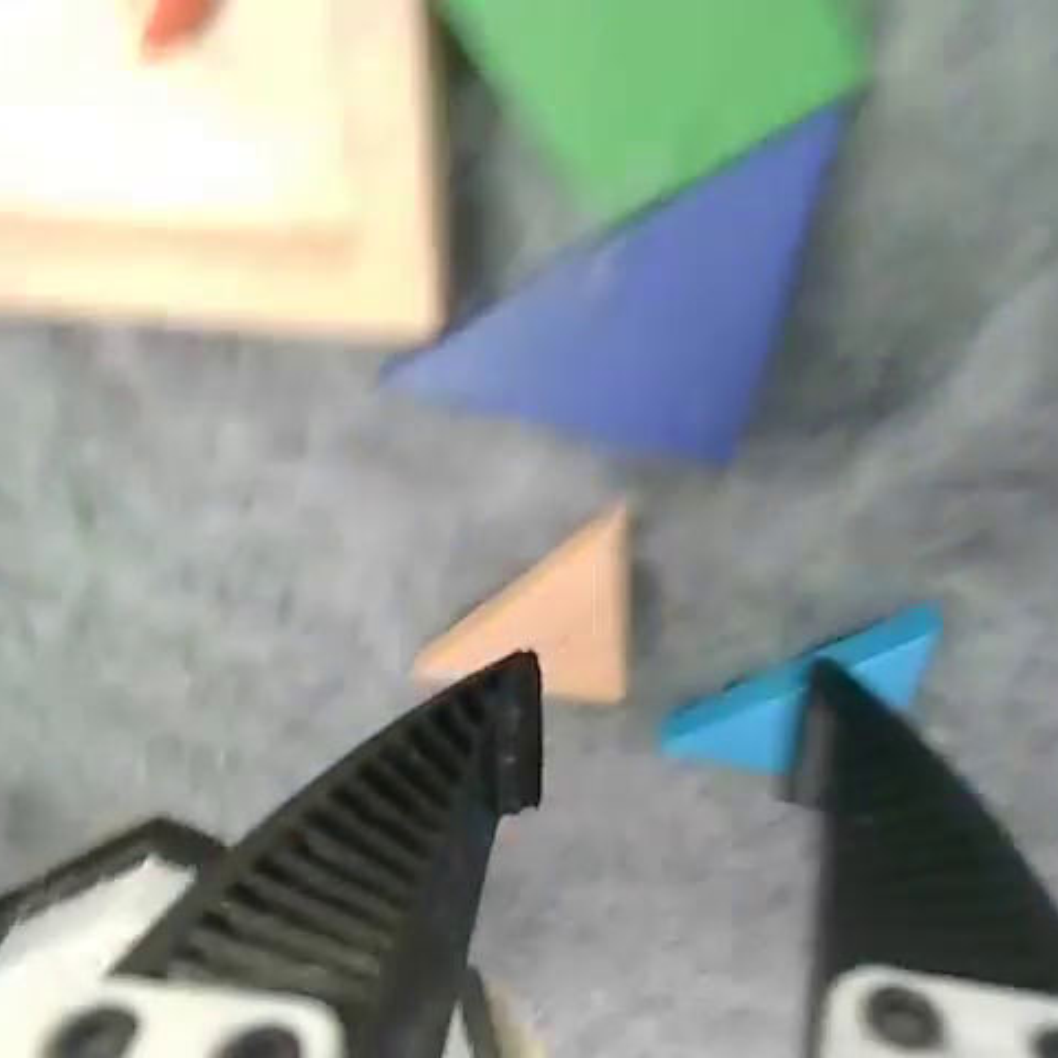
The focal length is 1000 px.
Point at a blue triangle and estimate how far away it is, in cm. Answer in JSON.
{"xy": [631, 351], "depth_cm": 13.2}
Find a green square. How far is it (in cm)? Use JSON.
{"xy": [642, 93], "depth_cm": 11.4}
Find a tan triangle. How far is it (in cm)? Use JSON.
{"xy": [563, 611], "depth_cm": 15.8}
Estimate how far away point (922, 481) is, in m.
0.142
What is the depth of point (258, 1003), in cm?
7.4
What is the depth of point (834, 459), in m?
0.141
